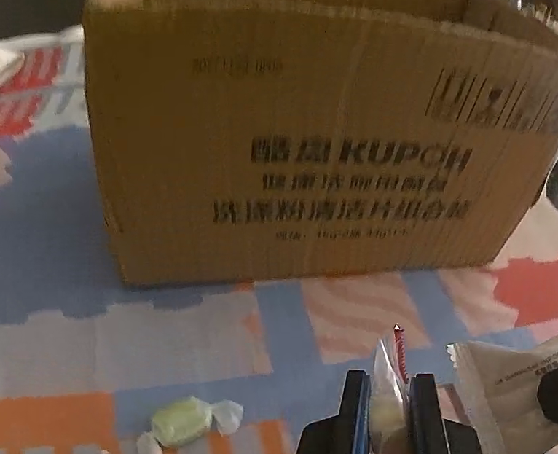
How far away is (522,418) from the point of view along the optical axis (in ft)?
0.39

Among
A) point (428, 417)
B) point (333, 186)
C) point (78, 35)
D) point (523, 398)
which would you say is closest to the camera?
point (428, 417)

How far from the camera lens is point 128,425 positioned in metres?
0.18

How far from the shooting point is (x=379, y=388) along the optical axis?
4.55 inches

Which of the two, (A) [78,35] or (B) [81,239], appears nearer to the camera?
(B) [81,239]

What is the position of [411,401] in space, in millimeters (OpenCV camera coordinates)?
(32, 44, 103)

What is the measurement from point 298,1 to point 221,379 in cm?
23.3

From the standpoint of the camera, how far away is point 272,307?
23.6 centimetres

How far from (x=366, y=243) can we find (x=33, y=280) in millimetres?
194

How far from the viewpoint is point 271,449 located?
0.585ft

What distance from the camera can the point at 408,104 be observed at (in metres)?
0.17

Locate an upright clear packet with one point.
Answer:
[388,412]

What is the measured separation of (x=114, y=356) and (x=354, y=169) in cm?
14.6

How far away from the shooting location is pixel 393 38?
0.501 ft

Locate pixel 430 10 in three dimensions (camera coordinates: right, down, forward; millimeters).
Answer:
(98, -158, 281)

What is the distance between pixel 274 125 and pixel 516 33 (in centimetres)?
18.0

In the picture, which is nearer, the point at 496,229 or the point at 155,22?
the point at 155,22

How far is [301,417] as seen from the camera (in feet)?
0.63
